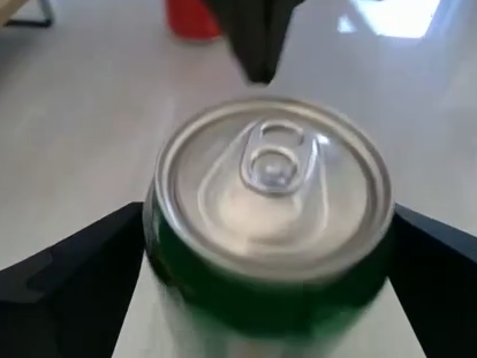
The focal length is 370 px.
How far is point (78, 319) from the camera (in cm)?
7.0
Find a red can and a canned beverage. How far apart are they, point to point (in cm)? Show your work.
Red can: at (191, 20), depth ~ 33.0 cm
Canned beverage: at (269, 207), depth ~ 7.9 cm
Gap across the image ~ 13.4 cm
Depth gap = 33.0 - 7.9 = 25.1 cm
Distance = sqrt(gap across the image**2 + depth gap**2) = sqrt(13.4**2 + 25.1**2) = 28.5 cm
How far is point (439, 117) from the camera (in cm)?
28.5
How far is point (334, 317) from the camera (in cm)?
7.5
